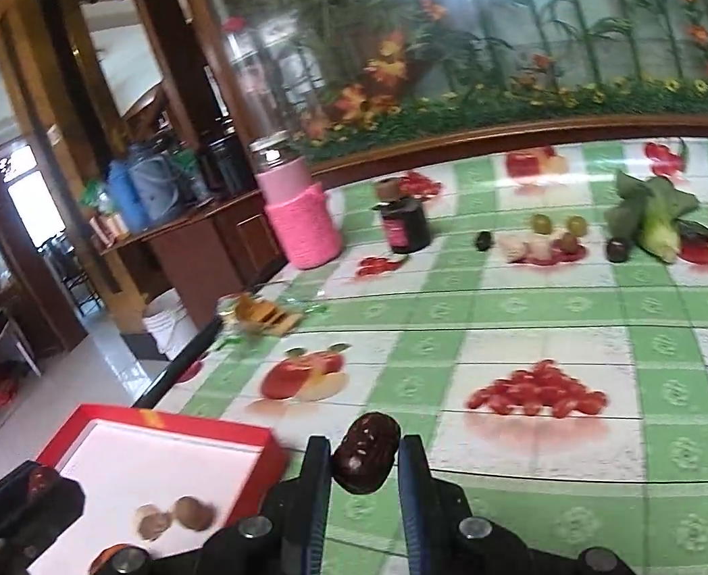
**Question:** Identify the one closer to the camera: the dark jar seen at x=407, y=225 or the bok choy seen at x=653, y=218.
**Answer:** bok choy

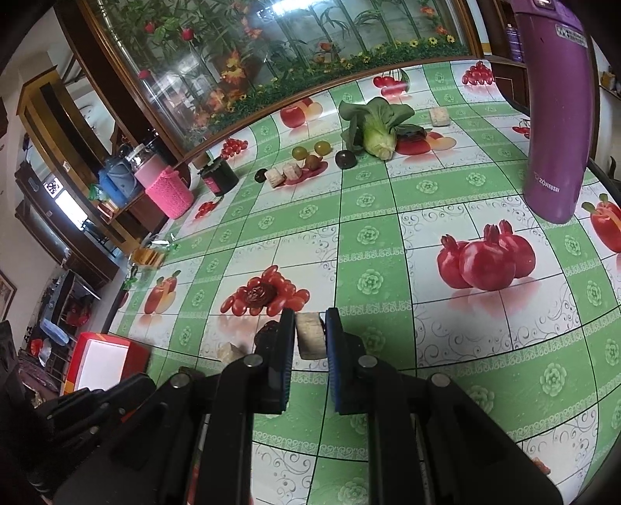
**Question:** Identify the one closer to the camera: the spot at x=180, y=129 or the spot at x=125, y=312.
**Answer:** spot at x=125, y=312

